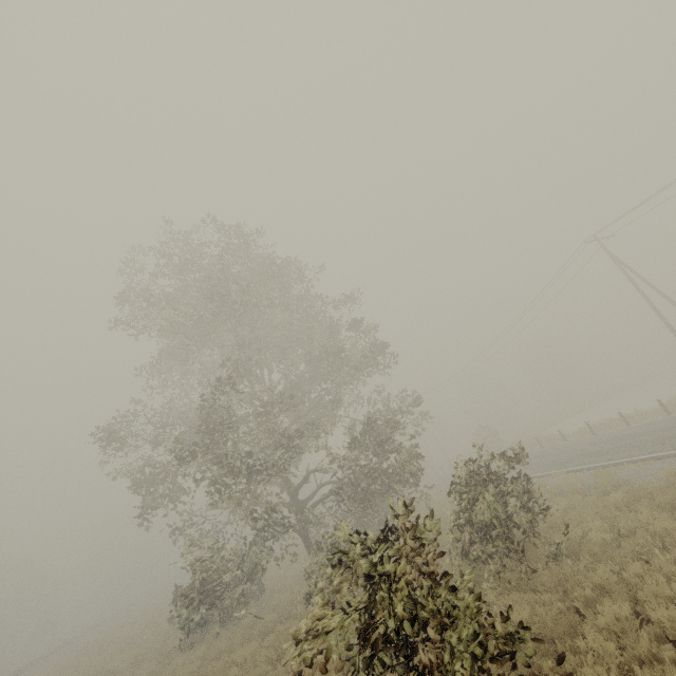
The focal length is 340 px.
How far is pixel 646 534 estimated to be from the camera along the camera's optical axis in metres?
7.32

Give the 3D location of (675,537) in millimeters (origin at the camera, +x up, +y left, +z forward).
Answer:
(-3953, -6700, 6711)

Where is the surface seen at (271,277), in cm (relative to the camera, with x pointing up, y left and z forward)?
(308, 335, 1716)

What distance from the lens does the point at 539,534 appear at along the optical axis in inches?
369

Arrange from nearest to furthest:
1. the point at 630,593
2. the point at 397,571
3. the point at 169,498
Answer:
the point at 397,571
the point at 630,593
the point at 169,498

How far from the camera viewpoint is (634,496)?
9508 millimetres

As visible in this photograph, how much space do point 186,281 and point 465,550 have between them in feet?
54.5

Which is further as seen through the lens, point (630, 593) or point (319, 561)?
point (319, 561)

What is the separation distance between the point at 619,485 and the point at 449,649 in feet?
40.2

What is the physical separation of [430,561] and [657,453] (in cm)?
1450

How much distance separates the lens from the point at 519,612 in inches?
272

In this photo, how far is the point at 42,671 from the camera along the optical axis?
23.9 meters

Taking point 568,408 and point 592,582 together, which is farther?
point 568,408

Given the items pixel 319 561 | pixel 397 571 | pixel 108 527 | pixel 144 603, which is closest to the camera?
pixel 397 571

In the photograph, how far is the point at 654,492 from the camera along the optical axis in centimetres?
932

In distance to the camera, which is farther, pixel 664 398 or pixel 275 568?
pixel 664 398

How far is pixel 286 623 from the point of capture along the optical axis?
471 inches

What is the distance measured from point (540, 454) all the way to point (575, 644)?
21.5 meters
